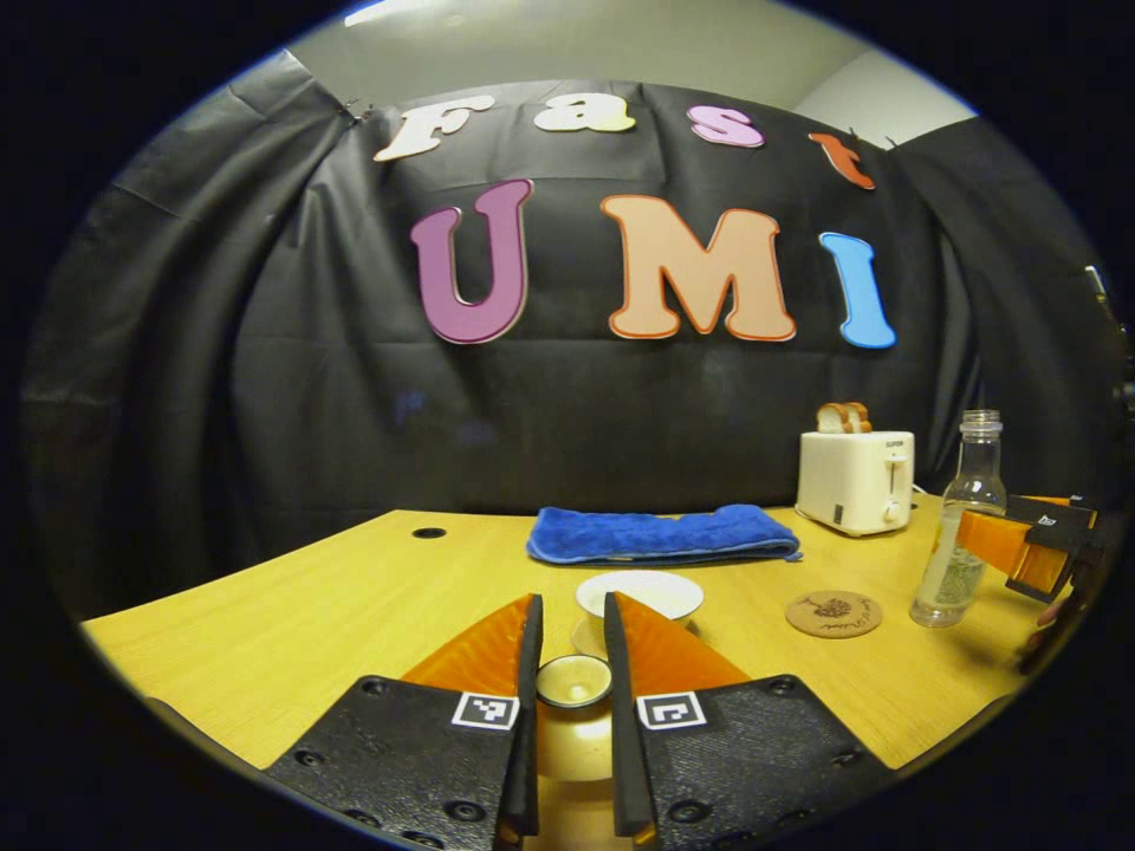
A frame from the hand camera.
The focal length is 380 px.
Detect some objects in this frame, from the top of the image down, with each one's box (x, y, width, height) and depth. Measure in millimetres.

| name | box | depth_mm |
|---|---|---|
| colorful letter | [410, 180, 123, 164] | 594 |
| colorful letter | [601, 195, 195, 147] | 552 |
| colorful letter | [819, 233, 77, 116] | 545 |
| white toaster | [796, 431, 118, 106] | 393 |
| blue towel | [527, 505, 275, 61] | 433 |
| white bowl | [576, 570, 127, 53] | 224 |
| round cork coaster | [786, 590, 96, 48] | 227 |

